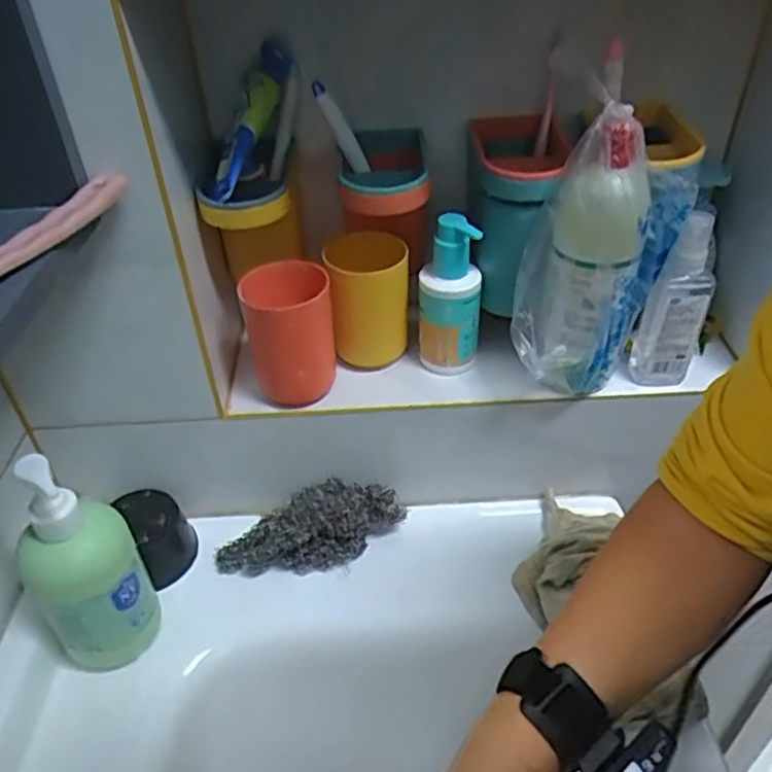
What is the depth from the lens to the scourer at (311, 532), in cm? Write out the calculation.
Opposite edges: (216, 565), (406, 508)
Physical size parallel to the image plane ≈ 17.1 cm
Size in pixels = sqrt((406 - 216)^2 + (565 - 508)^2) = 198 px
Focal length ≈ 670 px
Depth = focal length * physical size / size in pixels = 670 * 17.1 / 198 = 57.9 cm
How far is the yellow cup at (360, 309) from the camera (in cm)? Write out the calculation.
Opposite edges: (365, 230), (369, 370)
Physical size parallel to the image plane ≈ 11.9 cm
Size in pixels = sqrt((369 - 365)^2 + (370 - 230)^2) = 140 px
Depth = focal length * physical size / size in pixels = 670 * 11.9 / 140 = 57.0 cm
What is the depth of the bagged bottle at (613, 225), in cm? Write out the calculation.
Opposite edges: (620, 57), (571, 393)
Physical size parallel to the image plane ≈ 24.4 cm
Size in pixels = sqrt((620 - 571)^2 + (393 - 57)^2) = 340 px
Depth = focal length * physical size / size in pixels = 670 * 24.4 / 340 = 48.1 cm
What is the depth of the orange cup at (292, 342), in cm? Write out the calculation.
Opposite edges: (277, 261), (309, 405)
Physical size parallel to the image plane ≈ 11.9 cm
Size in pixels = sqrt((309 - 277)^2 + (405 - 261)^2) = 148 px
Depth = focal length * physical size / size in pixels = 670 * 11.9 / 148 = 53.9 cm
